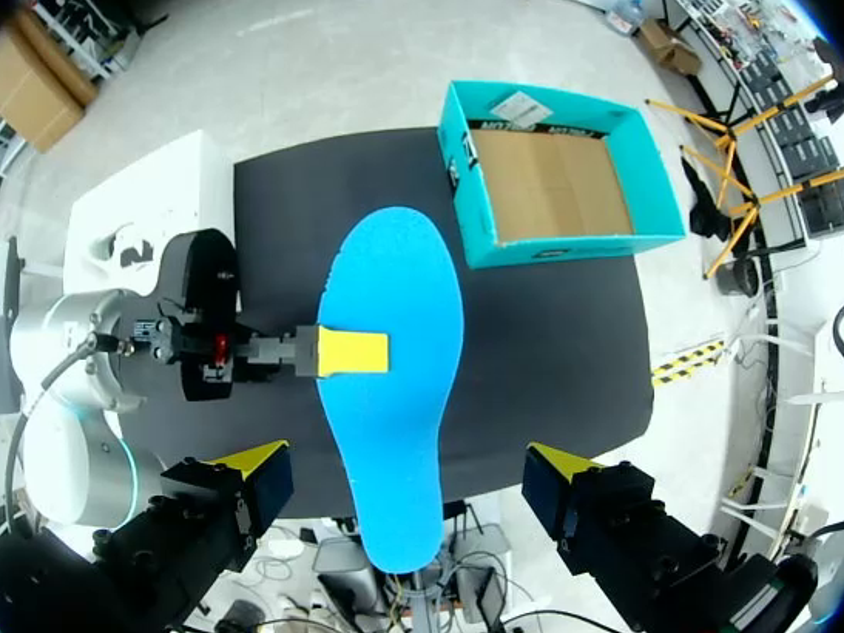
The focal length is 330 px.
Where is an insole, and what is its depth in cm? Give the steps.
Location: (392, 284)
Opposite edges: (318, 389), (449, 389)
Size in the image = 449 - 318 = 131 px
True size ≈ 7.8 cm
Distance from the camera = focal length · true size / size in the image = 330 · 7.8 / 131 = 19.6 cm
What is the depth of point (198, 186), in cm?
38.2
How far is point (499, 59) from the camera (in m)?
1.34
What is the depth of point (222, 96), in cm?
124.6
